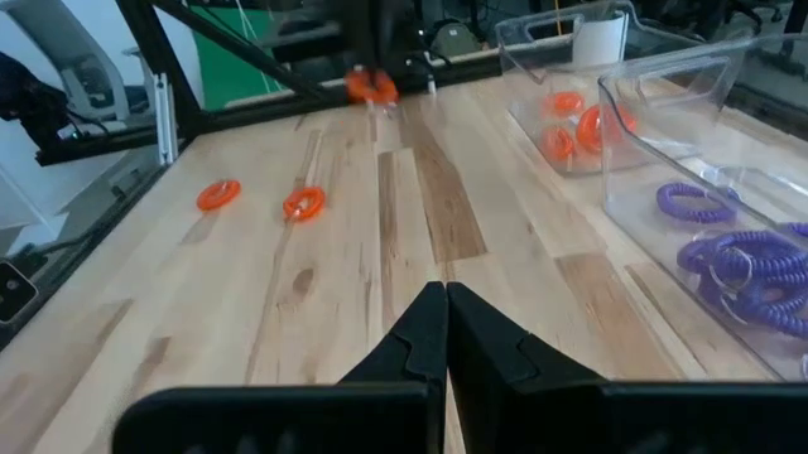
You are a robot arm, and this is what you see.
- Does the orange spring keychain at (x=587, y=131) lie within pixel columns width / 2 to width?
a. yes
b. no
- a
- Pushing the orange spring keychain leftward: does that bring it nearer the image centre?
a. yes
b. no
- a
